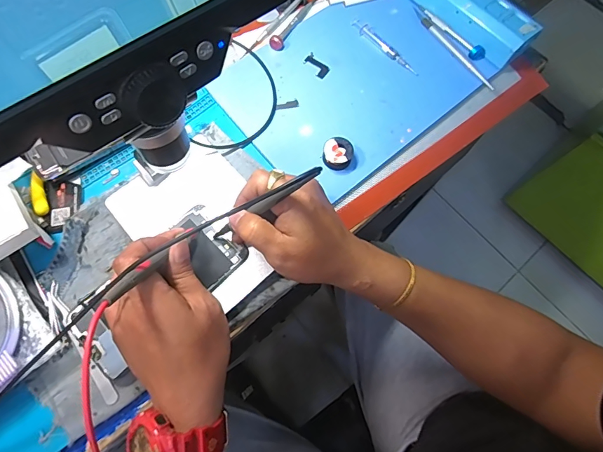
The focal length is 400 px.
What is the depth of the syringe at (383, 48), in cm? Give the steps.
Opposite edges: (356, 21), (413, 74)
Actual span ≈ 9.5 cm
Span in the image = √((413 − 356)² + (74 − 21)²) = 78 px
Depth = focal length × actual span / span in the image = 400 × 9.5 / 78 = 48.7 cm
